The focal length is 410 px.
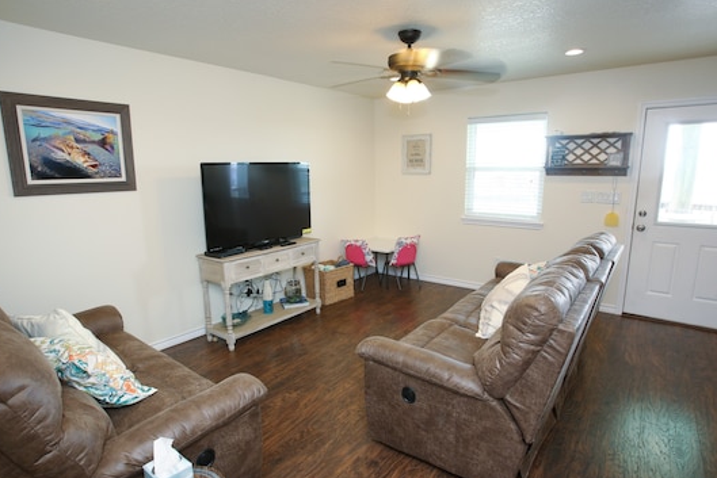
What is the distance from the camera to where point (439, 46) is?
317 centimetres

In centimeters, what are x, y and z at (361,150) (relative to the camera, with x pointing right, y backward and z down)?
(3, -541, -117)

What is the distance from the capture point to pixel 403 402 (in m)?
2.10

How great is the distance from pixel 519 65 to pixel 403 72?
5.22 ft

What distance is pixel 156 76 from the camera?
318 cm

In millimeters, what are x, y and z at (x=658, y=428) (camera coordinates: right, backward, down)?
(1764, -2427, 1120)

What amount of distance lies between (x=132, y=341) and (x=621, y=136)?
14.6 ft

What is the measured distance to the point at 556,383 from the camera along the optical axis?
182 cm

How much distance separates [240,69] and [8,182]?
6.72 ft

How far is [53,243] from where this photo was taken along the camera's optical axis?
2.75 meters

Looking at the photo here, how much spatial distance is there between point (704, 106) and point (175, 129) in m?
4.56

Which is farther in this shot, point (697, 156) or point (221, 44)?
point (697, 156)

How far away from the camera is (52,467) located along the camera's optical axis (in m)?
1.21

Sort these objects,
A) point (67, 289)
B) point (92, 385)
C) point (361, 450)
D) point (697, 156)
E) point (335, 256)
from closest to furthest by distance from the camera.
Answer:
point (92, 385) → point (361, 450) → point (67, 289) → point (697, 156) → point (335, 256)

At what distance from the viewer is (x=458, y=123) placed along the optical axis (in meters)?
4.93

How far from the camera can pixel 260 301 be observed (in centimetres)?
414

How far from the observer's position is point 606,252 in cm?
271

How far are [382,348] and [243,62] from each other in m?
2.77

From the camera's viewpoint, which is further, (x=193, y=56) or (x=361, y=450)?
(x=193, y=56)

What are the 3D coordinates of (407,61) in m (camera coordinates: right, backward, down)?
(0.32, -2.72, -1.18)

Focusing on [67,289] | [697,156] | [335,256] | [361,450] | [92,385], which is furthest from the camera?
[335,256]

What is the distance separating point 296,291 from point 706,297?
392 cm

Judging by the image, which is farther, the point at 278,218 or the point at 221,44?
the point at 278,218
